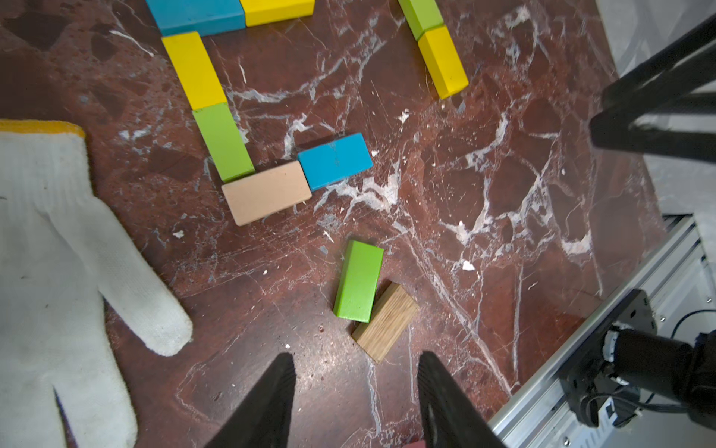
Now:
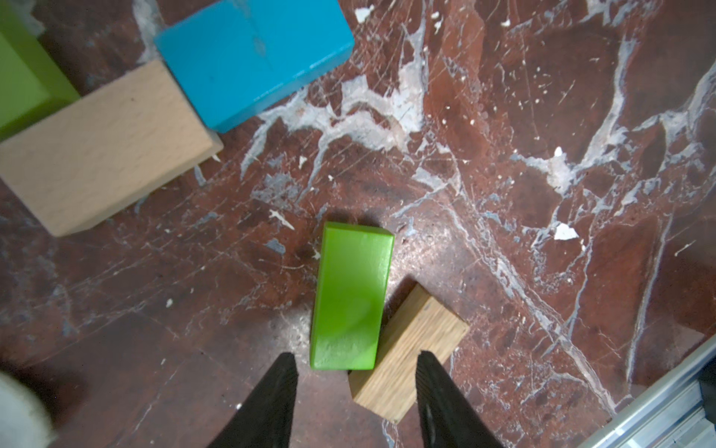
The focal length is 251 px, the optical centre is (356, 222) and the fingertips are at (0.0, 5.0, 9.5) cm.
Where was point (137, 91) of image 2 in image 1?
[288, 171]
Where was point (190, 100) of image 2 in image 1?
[306, 177]
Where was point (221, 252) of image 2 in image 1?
[296, 248]
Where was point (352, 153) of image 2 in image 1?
[365, 209]
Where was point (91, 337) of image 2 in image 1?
[220, 286]
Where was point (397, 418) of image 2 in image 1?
[379, 359]
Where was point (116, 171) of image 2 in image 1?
[271, 200]
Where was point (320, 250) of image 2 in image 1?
[345, 255]
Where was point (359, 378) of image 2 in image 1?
[361, 328]
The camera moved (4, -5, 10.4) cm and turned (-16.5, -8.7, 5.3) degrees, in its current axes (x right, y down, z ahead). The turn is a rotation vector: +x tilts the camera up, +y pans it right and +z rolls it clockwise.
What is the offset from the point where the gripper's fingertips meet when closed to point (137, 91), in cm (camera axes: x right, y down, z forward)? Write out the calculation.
Match in image 1: (288, 171)
Lens distortion: small
With the camera's turn undone = (288, 171) rotated by (16.5, 8.7, -5.3) degrees = (315, 97)
Shift in x = 315 - 137 = 178 px
Pixels from centre = 315 - 356 = -41 px
Depth = (focal length * move right - pixels from centre * move ahead) / shift = (251 * 4 - (-41) * 10.4) / 178 = (1004 - (-426.4)) / 178 = 1430.4 / 178 = 8.0 cm
Right of the camera ≈ -7.0 cm
Down from the camera ≈ -3.9 cm
Offset = (right, down, depth) - fingertips = (-7.0, -3.9, 8.0) - (0.0, 5.0, 9.5) = (-7.0, -8.9, -1.5) cm
Would closing now pinch that exact spot? no
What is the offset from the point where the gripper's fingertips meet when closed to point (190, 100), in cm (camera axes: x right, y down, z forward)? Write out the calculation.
Match in image 1: (306, 177)
Lens distortion: small
With the camera's turn undone = (306, 177) rotated by (16.5, 8.7, -5.3) degrees = (334, 101)
Shift in x = 334 - 190 = 144 px
Pixels from centre = 334 - 356 = -22 px
Depth = (focal length * move right - pixels from centre * move ahead) / shift = (251 * 4 - (-22) * 10.4) / 144 = (1004 - (-228.8)) / 144 = 1232.8 / 144 = 8.6 cm
Right of the camera ≈ -5.7 cm
Down from the camera ≈ -3.9 cm
Offset = (right, down, depth) - fingertips = (-5.7, -3.9, 8.6) - (0.0, 5.0, 9.5) = (-5.7, -8.9, -0.9) cm
Would closing now pinch that exact spot? no
